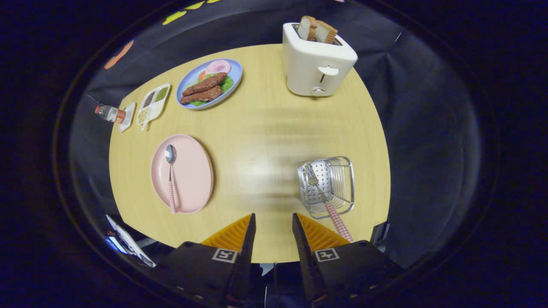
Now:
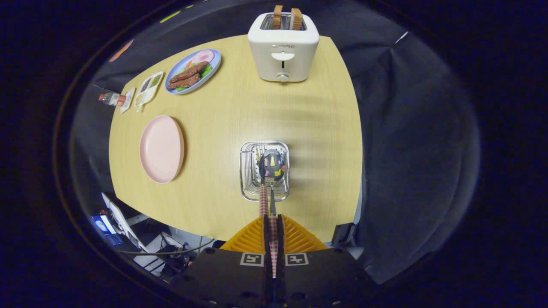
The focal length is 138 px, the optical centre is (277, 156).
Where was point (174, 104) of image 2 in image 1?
[192, 121]
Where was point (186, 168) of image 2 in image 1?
[217, 193]
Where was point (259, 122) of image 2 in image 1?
[299, 138]
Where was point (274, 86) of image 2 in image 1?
[305, 101]
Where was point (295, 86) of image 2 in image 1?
[325, 100]
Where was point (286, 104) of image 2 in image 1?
[321, 119]
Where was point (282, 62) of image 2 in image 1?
[322, 77]
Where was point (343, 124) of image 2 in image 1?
[370, 135]
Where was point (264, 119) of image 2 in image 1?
[304, 135]
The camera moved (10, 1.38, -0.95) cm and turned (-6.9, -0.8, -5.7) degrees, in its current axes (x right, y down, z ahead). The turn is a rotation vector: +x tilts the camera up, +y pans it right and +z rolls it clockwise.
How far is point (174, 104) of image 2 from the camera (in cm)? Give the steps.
In image 1: (192, 121)
Lens distortion: too large to triangulate
Depth by eye: about 30.1 cm
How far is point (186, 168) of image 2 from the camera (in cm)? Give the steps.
In image 1: (217, 193)
Lens distortion: too large to triangulate
Depth by eye: about 31.2 cm
